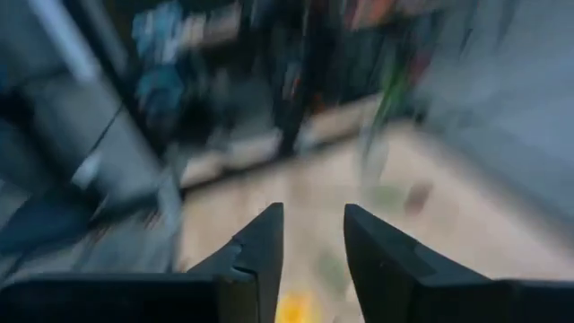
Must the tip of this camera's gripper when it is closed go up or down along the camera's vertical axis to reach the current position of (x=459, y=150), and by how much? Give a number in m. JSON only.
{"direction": "up", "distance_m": 0.052}

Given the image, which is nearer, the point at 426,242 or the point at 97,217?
the point at 426,242

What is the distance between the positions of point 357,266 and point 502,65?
3691mm

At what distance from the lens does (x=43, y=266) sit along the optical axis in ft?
6.58

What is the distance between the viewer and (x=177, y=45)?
8.449 feet

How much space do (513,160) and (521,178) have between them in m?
0.19

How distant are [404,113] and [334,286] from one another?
625mm

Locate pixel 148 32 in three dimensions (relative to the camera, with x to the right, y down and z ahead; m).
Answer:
(-1.200, -1.121, 2.463)

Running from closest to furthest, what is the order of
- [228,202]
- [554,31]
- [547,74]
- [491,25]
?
[228,202] < [547,74] < [554,31] < [491,25]

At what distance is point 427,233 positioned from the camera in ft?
1.90

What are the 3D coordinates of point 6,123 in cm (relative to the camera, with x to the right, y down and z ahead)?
(-133.3, -19.0, 135.9)

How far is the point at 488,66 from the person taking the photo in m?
2.94

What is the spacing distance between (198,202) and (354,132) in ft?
1.70

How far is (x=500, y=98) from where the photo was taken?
243.6 centimetres

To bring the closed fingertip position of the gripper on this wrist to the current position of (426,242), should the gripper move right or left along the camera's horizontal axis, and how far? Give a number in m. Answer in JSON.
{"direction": "right", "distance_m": 0.259}

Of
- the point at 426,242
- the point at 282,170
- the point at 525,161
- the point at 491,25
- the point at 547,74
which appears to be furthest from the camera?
the point at 491,25

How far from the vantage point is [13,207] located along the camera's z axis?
172.9cm

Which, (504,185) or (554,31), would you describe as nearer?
(504,185)

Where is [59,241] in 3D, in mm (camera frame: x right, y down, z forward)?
(-1168, 400, 1463)

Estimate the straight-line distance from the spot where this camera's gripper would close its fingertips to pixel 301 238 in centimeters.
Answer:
55.2

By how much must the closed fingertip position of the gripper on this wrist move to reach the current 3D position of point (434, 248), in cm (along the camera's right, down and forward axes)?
(26.8, 14.3, 44.0)

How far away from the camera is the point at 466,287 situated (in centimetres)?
4.4

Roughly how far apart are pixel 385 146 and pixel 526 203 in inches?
13.99

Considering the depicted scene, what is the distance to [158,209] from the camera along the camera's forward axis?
918mm

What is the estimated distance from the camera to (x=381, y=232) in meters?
0.08

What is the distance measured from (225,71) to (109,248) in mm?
2214

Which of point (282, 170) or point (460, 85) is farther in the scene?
point (460, 85)
